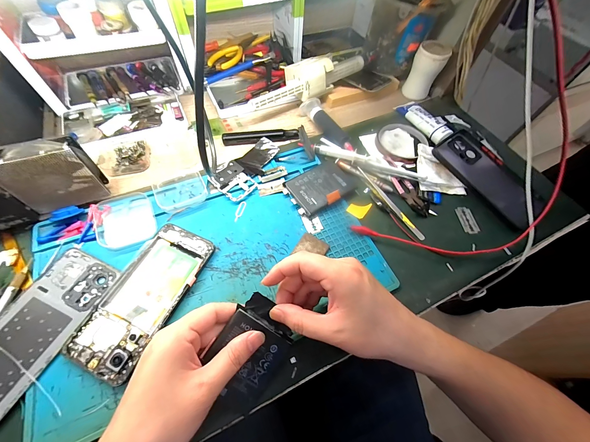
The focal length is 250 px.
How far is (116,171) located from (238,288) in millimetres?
255

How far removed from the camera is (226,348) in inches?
8.18

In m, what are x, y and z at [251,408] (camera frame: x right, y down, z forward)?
(-0.040, 0.171, 0.228)

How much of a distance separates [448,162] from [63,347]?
20.35 inches

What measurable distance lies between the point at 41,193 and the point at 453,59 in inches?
24.95

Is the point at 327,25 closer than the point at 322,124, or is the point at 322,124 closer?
the point at 322,124

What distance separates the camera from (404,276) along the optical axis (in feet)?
0.99

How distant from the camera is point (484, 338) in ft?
3.15

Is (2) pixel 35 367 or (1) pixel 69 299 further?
(1) pixel 69 299

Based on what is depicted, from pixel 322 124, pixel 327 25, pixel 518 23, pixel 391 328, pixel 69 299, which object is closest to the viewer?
pixel 391 328

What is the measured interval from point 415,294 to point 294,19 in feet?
1.61

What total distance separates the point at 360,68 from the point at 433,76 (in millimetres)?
136

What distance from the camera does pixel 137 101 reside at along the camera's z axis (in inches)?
17.22

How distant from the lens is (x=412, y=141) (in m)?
0.42

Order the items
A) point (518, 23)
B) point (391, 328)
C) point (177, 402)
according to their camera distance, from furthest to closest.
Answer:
point (518, 23) > point (391, 328) > point (177, 402)

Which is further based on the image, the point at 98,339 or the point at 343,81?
the point at 343,81

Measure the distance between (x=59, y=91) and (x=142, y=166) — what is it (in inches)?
7.42

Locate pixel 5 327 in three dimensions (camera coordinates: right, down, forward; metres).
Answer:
(-0.283, 0.104, 0.245)

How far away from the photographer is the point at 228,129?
0.42m

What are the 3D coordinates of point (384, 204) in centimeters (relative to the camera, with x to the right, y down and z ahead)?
(12.6, -2.3, 35.2)

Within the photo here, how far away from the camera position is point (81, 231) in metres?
0.30

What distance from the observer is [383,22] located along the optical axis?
1.443 feet

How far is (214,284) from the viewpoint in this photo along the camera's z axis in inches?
11.27
